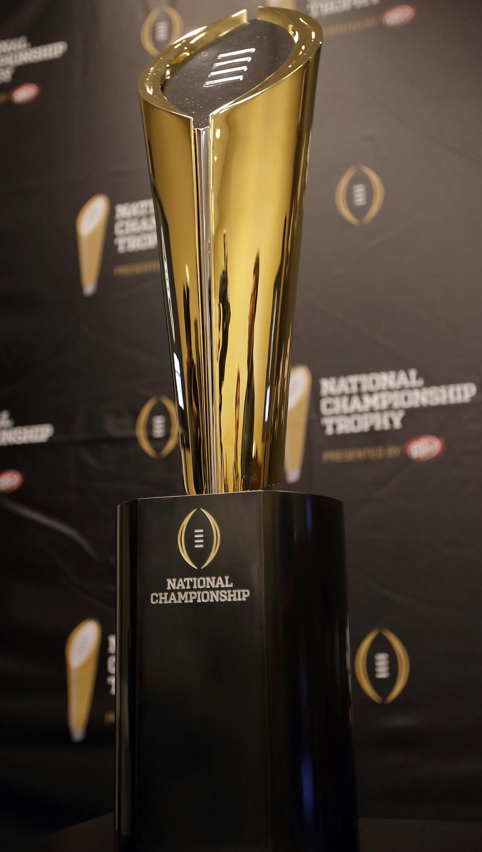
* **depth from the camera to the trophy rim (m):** 1.62
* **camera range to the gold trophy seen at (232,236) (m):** 1.54
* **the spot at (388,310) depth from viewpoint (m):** 2.42
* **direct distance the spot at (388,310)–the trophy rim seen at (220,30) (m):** 0.93
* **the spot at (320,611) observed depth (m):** 1.46
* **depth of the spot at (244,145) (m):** 1.54
